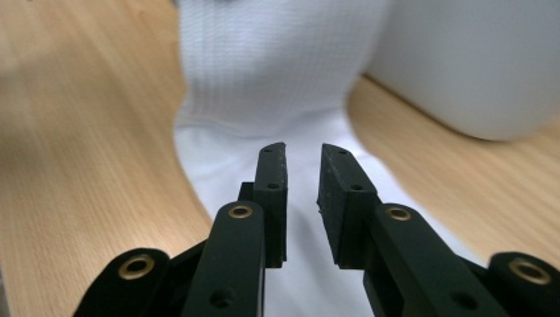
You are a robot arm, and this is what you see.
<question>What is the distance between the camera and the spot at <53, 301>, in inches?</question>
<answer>About 4.9 in from the camera.</answer>
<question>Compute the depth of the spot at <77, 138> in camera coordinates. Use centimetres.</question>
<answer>Close to 17.0 cm.</answer>
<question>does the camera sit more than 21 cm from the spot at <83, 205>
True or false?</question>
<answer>false</answer>
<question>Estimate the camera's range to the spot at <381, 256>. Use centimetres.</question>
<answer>I'd say 6.9 cm.</answer>
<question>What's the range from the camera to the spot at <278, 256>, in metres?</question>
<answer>It's 0.080 m away.</answer>
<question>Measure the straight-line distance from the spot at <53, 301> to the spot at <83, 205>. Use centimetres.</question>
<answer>About 4.4 cm, straight-line.</answer>
